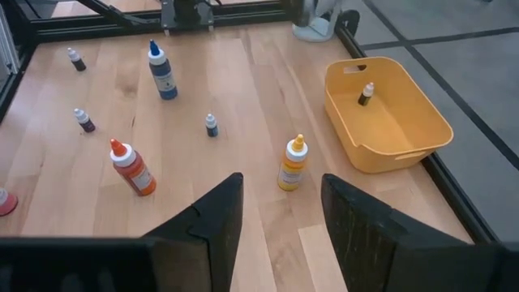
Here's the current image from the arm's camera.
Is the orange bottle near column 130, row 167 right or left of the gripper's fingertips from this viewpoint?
left

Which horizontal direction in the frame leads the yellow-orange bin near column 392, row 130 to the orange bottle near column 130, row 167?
left

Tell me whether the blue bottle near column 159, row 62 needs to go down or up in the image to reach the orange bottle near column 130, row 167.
down

